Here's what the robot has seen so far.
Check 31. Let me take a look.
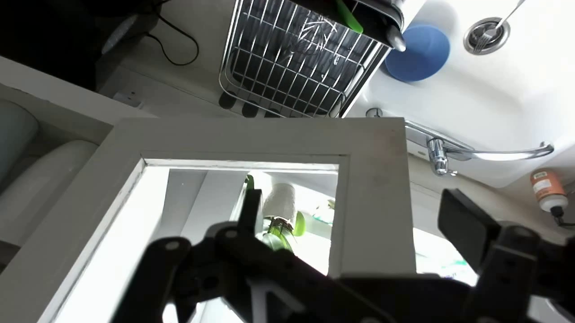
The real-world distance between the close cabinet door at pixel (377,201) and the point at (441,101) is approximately 87.9 cm.
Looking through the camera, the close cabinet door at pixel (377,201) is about 26.1 cm away.
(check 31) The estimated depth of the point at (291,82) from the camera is 86.0 cm.
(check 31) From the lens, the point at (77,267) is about 25.9 cm away.
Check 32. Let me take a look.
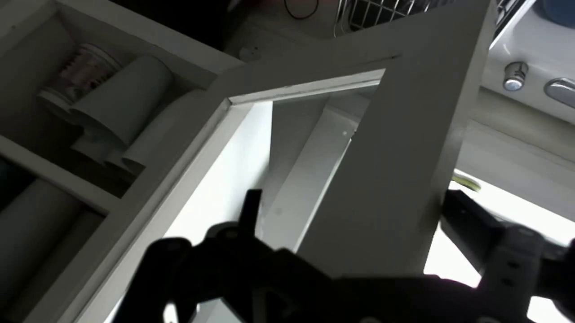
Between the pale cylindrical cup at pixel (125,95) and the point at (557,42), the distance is 88.8 cm.
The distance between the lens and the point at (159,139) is 44.3 cm.
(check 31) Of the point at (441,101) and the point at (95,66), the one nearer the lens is the point at (95,66).
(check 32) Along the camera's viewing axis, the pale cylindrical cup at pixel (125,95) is 44.7 cm out.
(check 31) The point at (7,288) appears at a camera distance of 24.4 cm.
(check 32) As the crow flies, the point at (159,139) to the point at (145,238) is 19.6 cm.
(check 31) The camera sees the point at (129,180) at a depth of 31.3 cm.
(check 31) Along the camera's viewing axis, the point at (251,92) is 86.8 cm out.
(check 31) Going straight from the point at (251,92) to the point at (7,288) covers 69.2 cm.
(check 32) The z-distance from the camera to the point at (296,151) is 77.5 cm.
